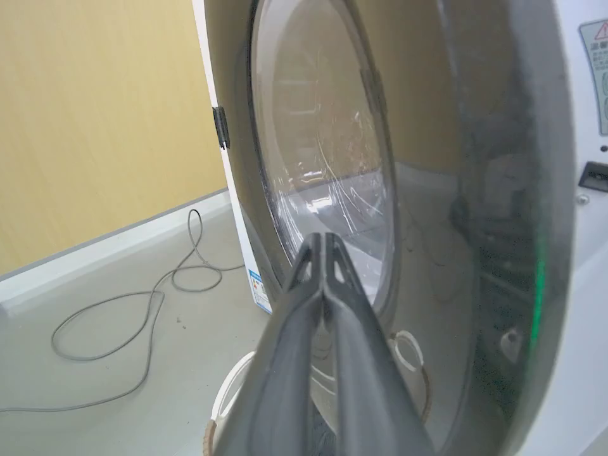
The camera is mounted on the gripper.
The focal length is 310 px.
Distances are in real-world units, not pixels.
<question>Could you work out the distance between the spot at pixel [42, 106] and the spot at pixel [120, 114]? No need to be exact. Don't use digits.</question>
<answer>Eighteen centimetres</answer>
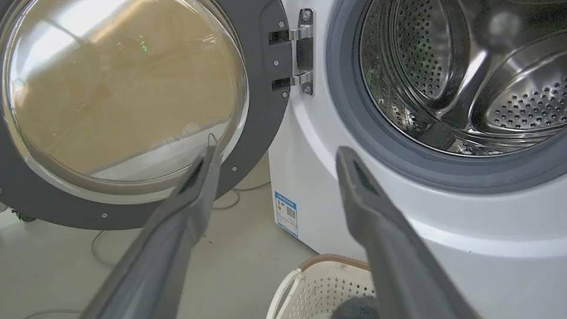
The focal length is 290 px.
<question>Could you work out the distance between the hinge at pixel [303, 51] and the spot at pixel [77, 14]? No need to be exact. Don't use digits.</question>
<answer>Thirty centimetres</answer>
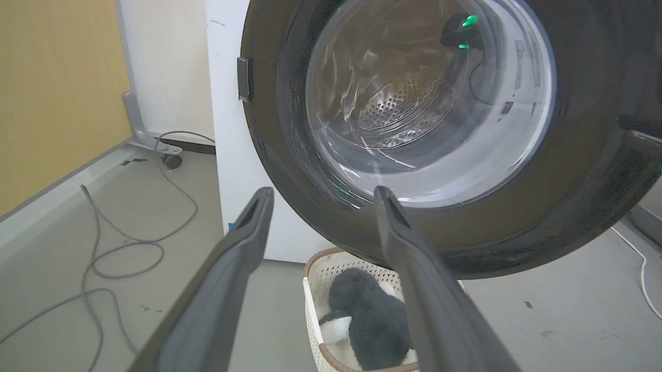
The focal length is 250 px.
<question>Could you work out the distance between the spot at pixel [243, 188] and the spot at pixel [460, 33]? No need to be exact. Don't use digits.</question>
<answer>Forty-seven centimetres</answer>
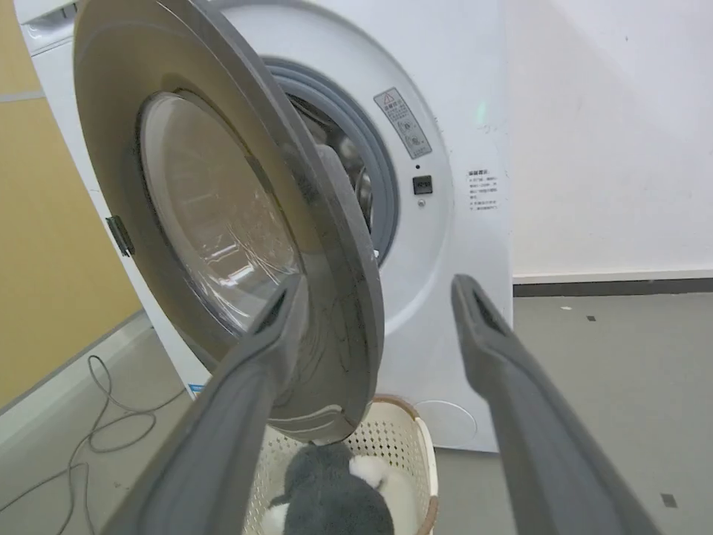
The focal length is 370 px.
<question>Could you work out the distance between the spot at pixel [254, 19] and the spot at pixel [639, 431]? No need to be exact. Don't use digits.</question>
<answer>Eighty-three centimetres</answer>
